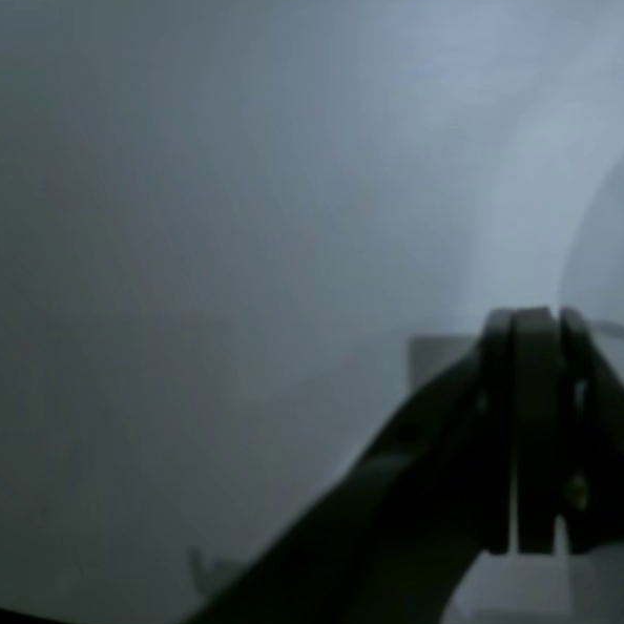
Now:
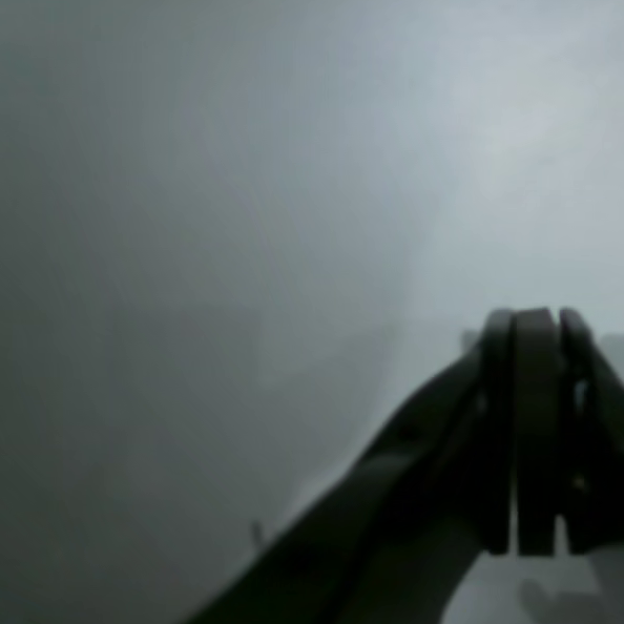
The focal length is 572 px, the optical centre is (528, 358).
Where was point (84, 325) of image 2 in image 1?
[15, 107]
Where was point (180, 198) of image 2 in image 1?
out of view
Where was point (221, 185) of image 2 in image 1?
out of view
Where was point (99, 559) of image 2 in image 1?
[44, 433]
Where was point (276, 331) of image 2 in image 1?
[279, 64]
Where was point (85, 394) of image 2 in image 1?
[19, 206]
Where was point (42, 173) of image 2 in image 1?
out of view
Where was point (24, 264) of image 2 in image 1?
out of view
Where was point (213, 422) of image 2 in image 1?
[192, 215]
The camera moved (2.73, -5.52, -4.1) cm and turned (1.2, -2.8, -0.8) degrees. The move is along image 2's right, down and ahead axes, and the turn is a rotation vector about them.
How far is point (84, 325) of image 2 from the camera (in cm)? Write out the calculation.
Match in image 1: (15, 107)
Lens distortion: too large to triangulate
Depth ≈ 20.2 cm
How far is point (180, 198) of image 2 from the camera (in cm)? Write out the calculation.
Match in image 1: out of view, so can't triangulate
Depth ≈ 17.4 cm
